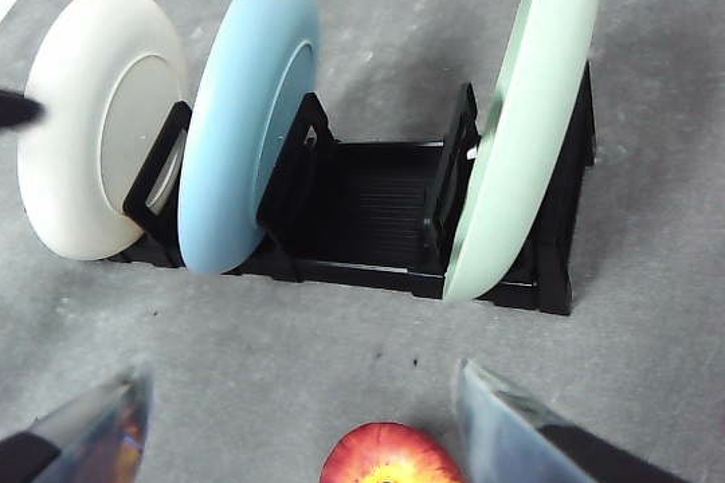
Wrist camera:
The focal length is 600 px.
To bring the fingertips to the plate located at (109, 73), the gripper must move 0.131 meters left, 0.042 meters up and 0.310 meters forward.
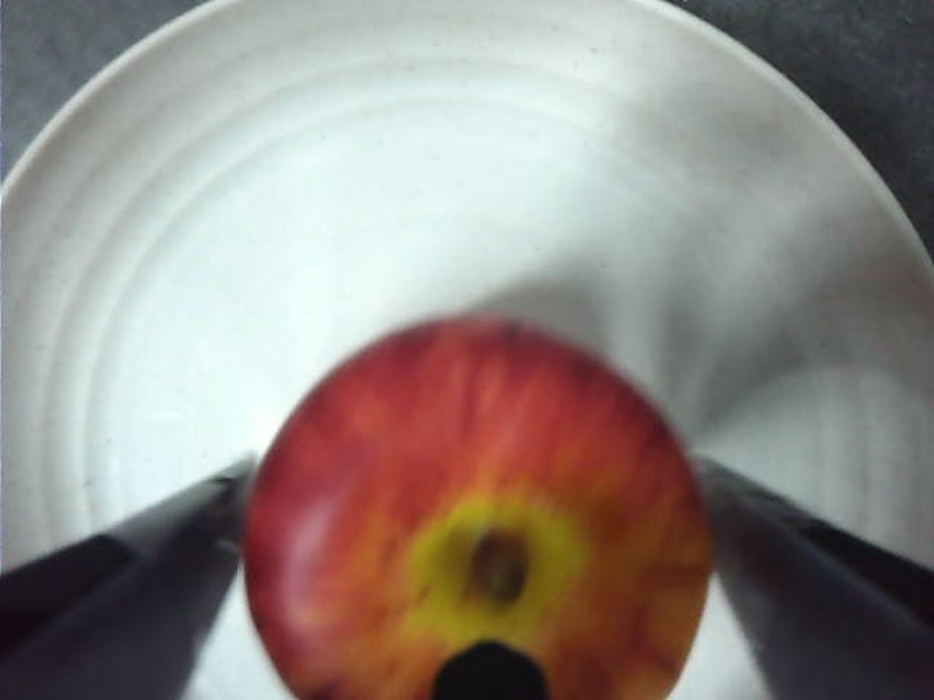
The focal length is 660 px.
To bring the fingertips to the plate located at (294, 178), the gripper must move 0.038 meters left, 0.056 meters up and 0.024 meters forward.
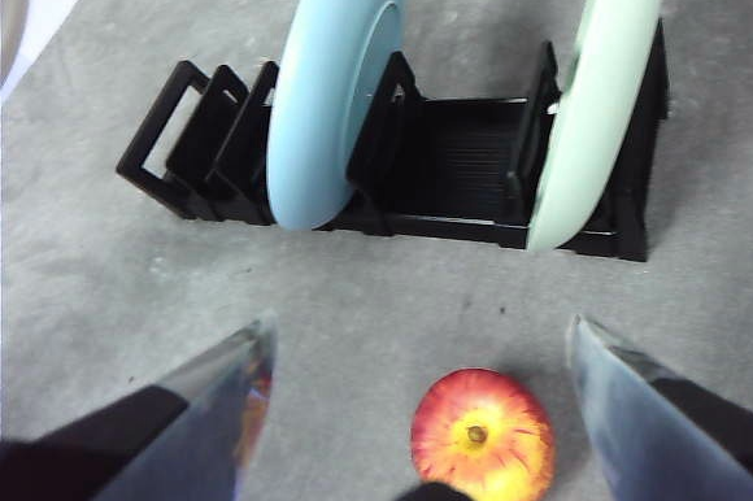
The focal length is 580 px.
To bring the fingertips to the apple located at (483, 434), the gripper must move 0.028 meters right, 0.123 meters down and 0.107 meters forward.
